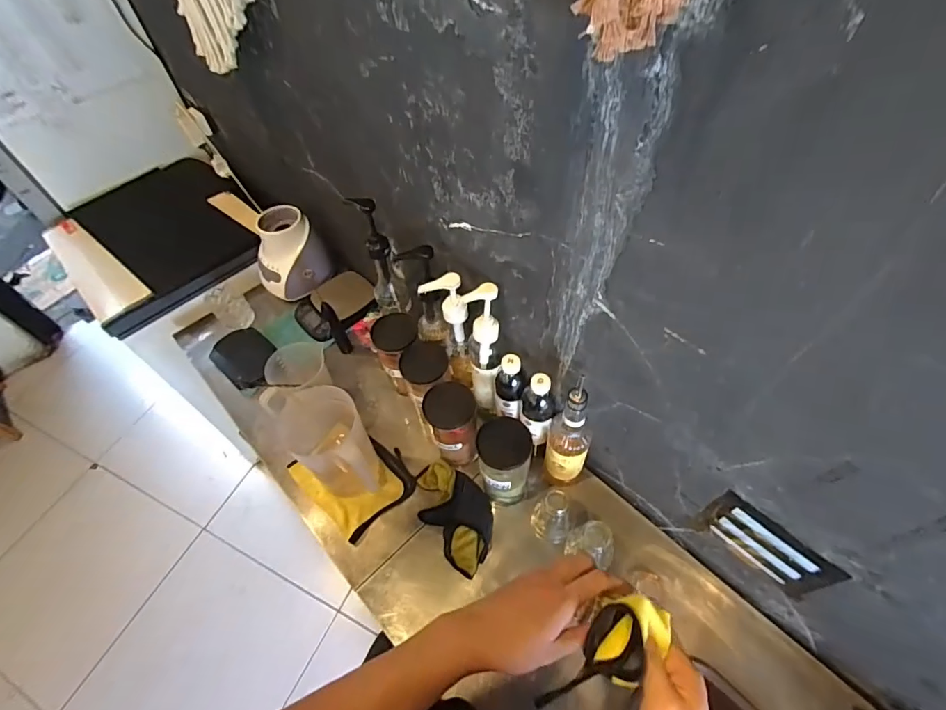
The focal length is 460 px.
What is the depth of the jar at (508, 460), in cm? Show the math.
Opposite edges: (504, 416), (504, 504)
Actual span ≈ 15.5 cm
Apparent span = 504 - 416 = 88 px
Depth = focal length · actual span / apparent span = 460 · 15.5 / 88 = 81.0 cm
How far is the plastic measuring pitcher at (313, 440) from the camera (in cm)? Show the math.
Opposite edges: (301, 388), (349, 496)
Actual span ≈ 21.5 cm
Apparent span = √((349 - 301)² + (496 - 388)²) = 118 px
Depth = focal length · actual span / apparent span = 460 · 21.5 / 118 = 83.8 cm
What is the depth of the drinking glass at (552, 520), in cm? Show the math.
Opposite edges: (552, 488), (552, 544)
Actual span ≈ 9.8 cm
Apparent span = 544 - 488 = 56 px
Depth = focal length · actual span / apparent span = 460 · 9.8 / 56 = 80.5 cm
